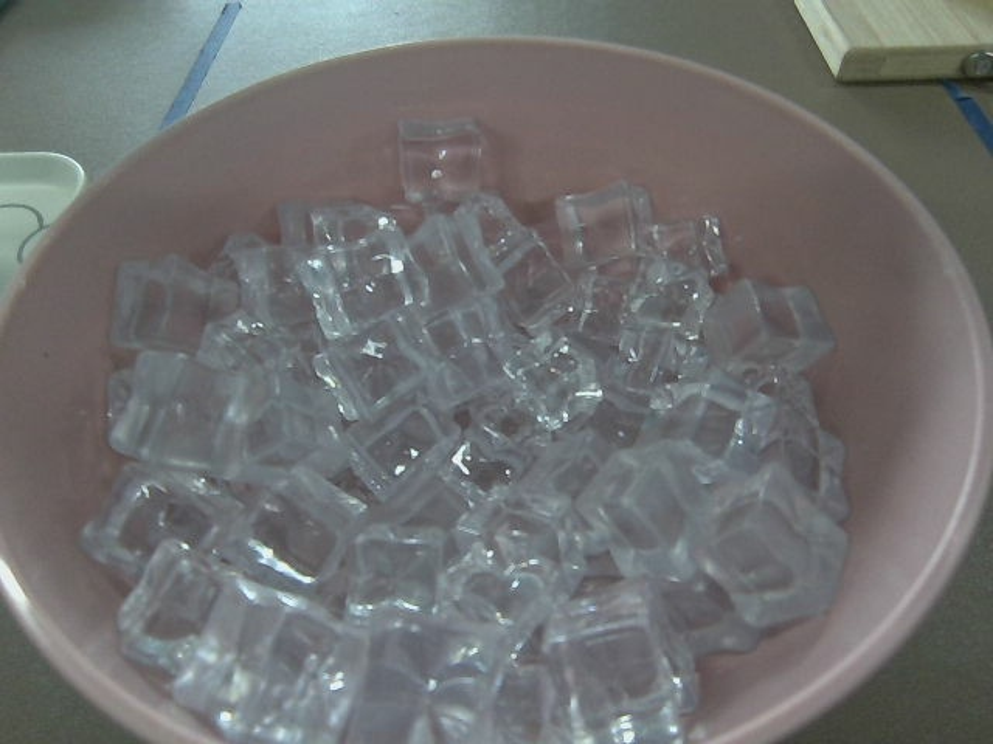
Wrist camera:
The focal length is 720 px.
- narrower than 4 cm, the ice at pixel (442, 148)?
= Yes
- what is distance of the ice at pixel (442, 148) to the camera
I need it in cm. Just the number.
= 22.5
